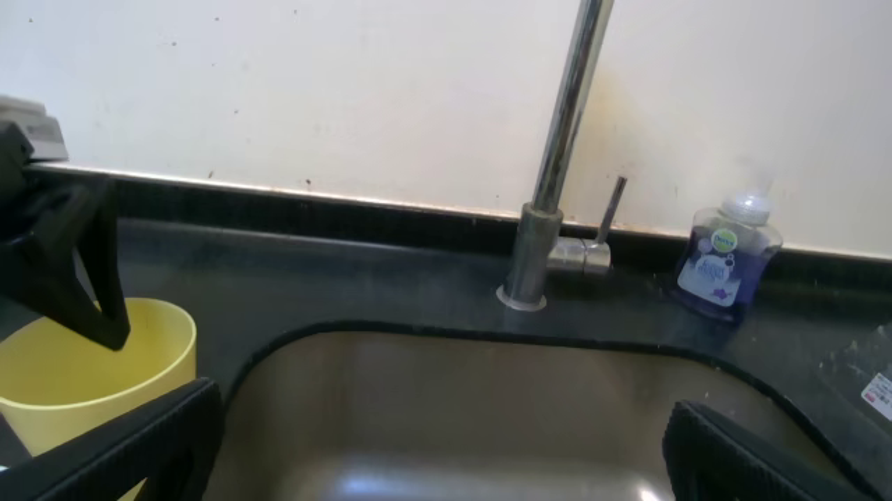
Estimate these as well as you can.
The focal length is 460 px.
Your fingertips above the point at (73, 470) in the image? yes
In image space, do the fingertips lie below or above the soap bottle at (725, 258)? below
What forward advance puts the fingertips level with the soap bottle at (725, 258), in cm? 31.2 centimeters
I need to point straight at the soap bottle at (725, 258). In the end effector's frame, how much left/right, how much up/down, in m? 0.260 meters right, then 0.130 meters down
